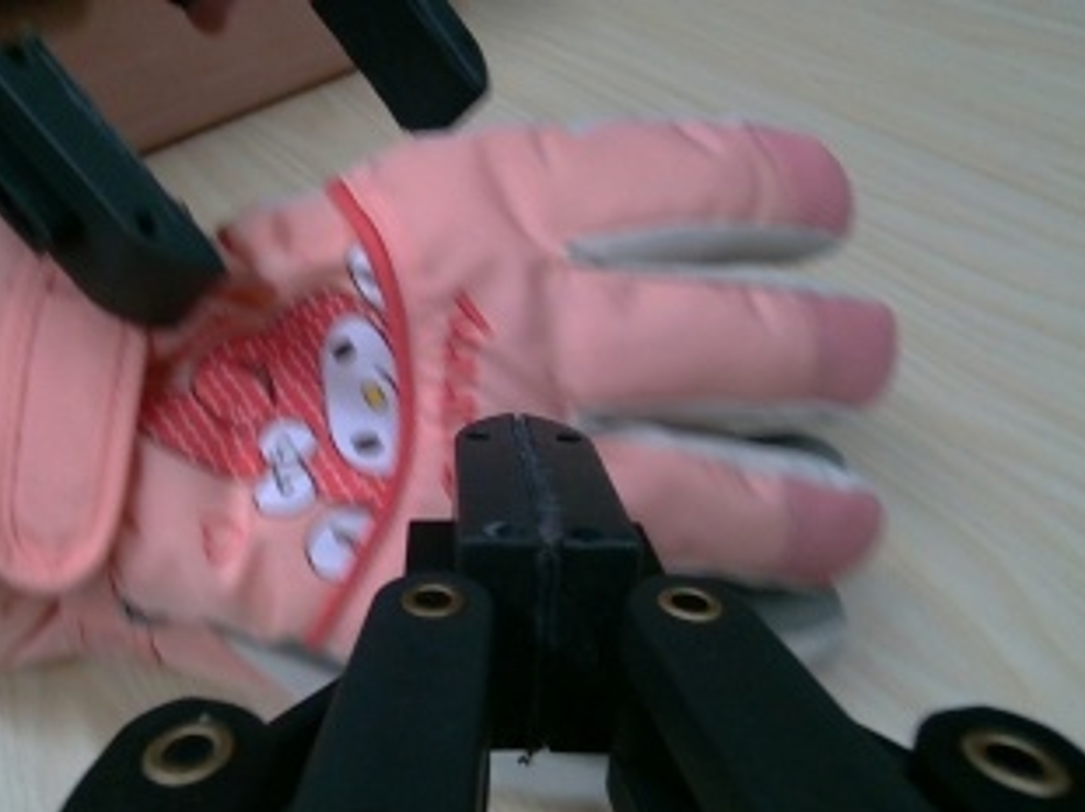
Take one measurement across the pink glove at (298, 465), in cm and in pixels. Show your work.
Physical size: about 7.5 cm
Opposite edges: (275, 211), (316, 650)
Size in pixels = sqrt((316 - 275)^2 + (650 - 211)^2) = 441 px
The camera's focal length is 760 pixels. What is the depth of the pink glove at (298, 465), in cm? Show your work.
Depth = focal length * physical size / size in pixels = 760 * 7.5 / 441 = 12.9 cm
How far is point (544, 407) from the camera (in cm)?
12.5
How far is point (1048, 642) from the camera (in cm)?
16.5
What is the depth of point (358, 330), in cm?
13.4
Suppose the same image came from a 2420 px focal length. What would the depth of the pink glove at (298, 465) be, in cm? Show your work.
Depth = focal length * physical size / size in pixels = 2420 * 7.5 / 441 = 41.2 cm
